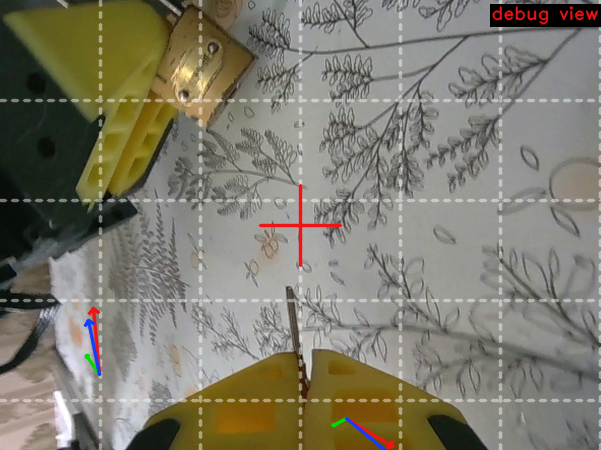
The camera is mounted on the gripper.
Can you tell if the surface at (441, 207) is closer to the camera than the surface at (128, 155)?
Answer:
Yes.
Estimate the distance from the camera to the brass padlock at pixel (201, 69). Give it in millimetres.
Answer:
126 millimeters.
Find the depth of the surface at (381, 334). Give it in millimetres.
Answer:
106 millimeters.
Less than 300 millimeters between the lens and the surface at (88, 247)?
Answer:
No.
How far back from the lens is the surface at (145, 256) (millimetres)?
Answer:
248 millimeters.
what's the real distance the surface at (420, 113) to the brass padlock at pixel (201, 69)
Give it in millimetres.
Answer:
72 millimeters.
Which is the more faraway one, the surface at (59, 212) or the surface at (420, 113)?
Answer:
The surface at (59, 212).
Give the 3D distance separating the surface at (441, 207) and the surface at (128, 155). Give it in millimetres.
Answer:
110 millimeters.
